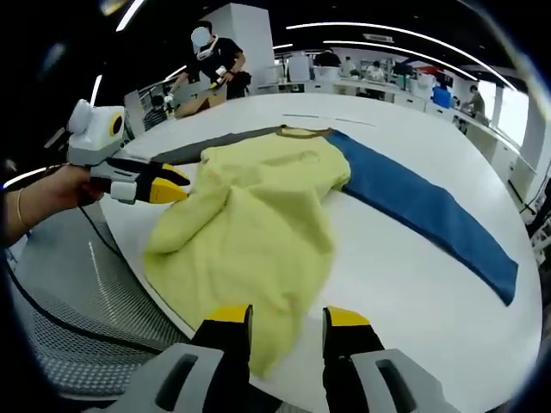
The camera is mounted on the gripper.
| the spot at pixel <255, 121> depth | 20.1 inches |
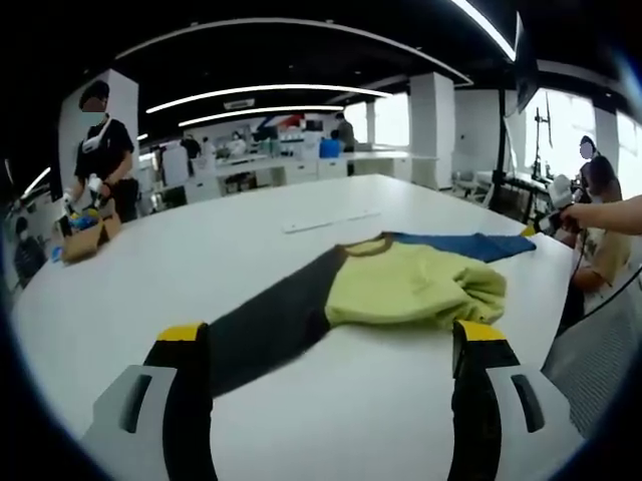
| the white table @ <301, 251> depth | 17.7 inches |
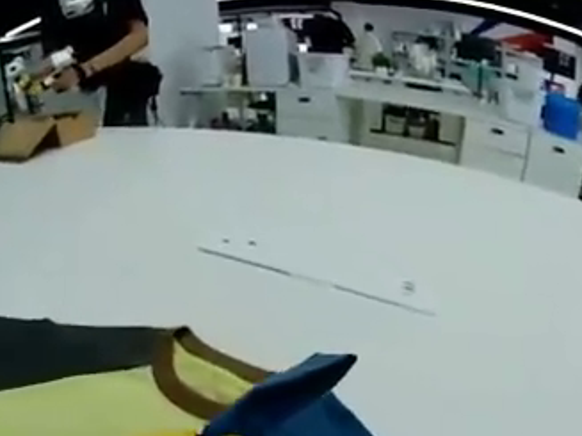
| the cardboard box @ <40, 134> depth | 37.5 inches |
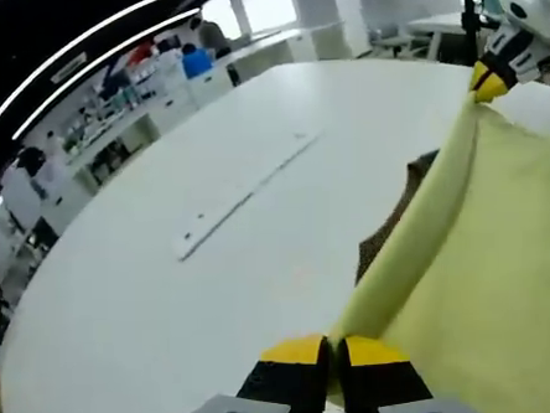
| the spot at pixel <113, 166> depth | 150.0 inches |
